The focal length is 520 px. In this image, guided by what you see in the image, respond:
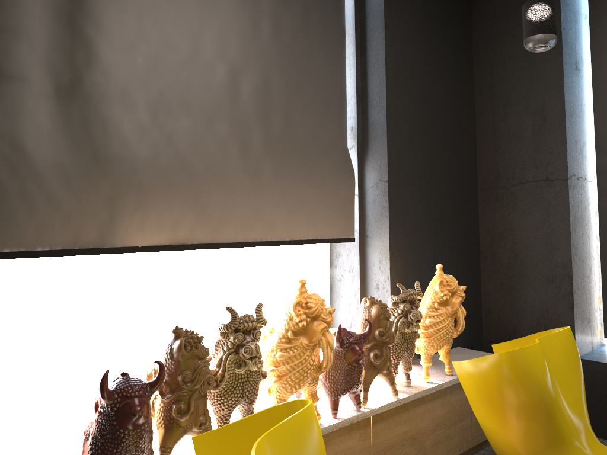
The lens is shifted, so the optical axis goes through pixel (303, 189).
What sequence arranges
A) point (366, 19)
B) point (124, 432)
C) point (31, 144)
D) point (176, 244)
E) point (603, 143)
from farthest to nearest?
point (603, 143) > point (366, 19) > point (176, 244) > point (31, 144) > point (124, 432)

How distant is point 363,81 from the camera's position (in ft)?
11.7

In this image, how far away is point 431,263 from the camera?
3650 millimetres

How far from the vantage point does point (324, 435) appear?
7.74 feet

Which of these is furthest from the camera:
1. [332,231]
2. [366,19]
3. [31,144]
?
[366,19]

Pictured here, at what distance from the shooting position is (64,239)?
88.5 inches

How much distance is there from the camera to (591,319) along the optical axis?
3753 millimetres

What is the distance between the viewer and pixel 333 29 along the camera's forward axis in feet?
11.3

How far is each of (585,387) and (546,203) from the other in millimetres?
1251

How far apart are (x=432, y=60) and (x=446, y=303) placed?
5.87 ft

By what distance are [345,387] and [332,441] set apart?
0.25 meters

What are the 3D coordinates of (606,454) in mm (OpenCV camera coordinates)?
(1349, 1178, 2333)

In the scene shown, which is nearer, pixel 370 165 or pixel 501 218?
pixel 370 165

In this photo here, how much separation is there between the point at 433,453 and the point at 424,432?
0.51ft

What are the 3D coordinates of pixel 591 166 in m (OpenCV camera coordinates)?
(2.14, -0.17, 3.91)

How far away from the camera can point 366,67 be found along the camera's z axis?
3549 mm

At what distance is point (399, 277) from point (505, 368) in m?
1.17

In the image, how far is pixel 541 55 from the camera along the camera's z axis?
378 cm

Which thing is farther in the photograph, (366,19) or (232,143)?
(366,19)

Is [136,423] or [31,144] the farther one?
[31,144]

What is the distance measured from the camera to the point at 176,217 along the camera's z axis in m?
2.60

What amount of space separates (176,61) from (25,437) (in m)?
1.81

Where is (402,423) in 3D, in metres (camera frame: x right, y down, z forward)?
(0.52, 1.22, 2.73)
